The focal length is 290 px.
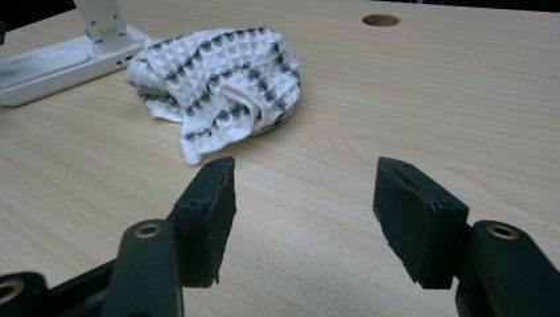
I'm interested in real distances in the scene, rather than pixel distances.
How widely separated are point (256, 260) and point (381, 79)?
0.209m

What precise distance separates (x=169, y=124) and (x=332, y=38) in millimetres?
225

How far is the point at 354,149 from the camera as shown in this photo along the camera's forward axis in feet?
0.679

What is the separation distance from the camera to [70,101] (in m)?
0.288

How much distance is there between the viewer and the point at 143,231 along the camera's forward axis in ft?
0.216

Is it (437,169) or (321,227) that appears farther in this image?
(437,169)

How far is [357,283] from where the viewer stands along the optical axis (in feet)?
0.455

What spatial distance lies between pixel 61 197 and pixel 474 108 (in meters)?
0.316

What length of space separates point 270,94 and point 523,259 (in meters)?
0.178

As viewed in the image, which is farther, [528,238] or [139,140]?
[139,140]

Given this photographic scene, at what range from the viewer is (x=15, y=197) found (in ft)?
0.644

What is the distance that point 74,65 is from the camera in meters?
0.308

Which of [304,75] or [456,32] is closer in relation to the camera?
[304,75]

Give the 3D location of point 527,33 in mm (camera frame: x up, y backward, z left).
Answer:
(142, -324, -282)

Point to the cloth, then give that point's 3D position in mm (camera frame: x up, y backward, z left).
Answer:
(219, 82), at (57, -217, 45)

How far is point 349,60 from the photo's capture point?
12.10 inches

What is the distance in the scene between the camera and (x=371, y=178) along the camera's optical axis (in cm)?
18.6

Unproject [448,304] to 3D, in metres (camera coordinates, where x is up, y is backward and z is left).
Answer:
(-0.066, -0.129, -0.077)
